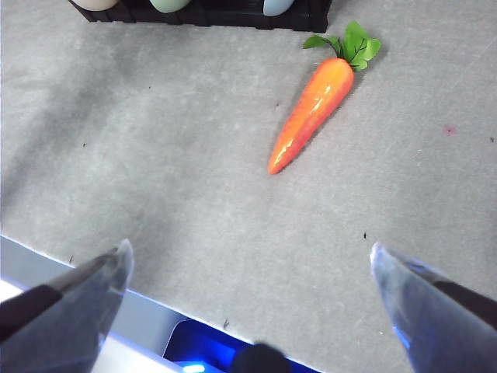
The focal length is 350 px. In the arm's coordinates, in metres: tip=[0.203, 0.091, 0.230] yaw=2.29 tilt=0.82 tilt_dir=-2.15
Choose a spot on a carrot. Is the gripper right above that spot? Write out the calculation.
Carrot: at (311, 112)
Going straight down, the gripper lands at: (317, 304)
Gap right in the picture ≈ 0.010 m
Gap up in the picture ≈ 0.188 m
Picture right, in the arm's axes = (cos(yaw), sin(yaw)) = (cos(2.29), sin(2.29)) = (-0.659, 0.752)
Picture up, in the arm's axes = (-sin(yaw), cos(yaw)) = (-0.752, -0.659)
Move = gap right · picture right + gap up · picture up = 0.010 · (-0.659, 0.752) + 0.188 · (-0.752, -0.659) = (-0.148, -0.116) m
Goal = tip + move = (0.203, 0.091) + (-0.148, -0.116) = (0.055, -0.025) m
Length of the move = √((-0.148)² + (-0.116)²) = 0.188 m
Lined up (within 0.02 m)? 0.188 ≥ 0.02, so no
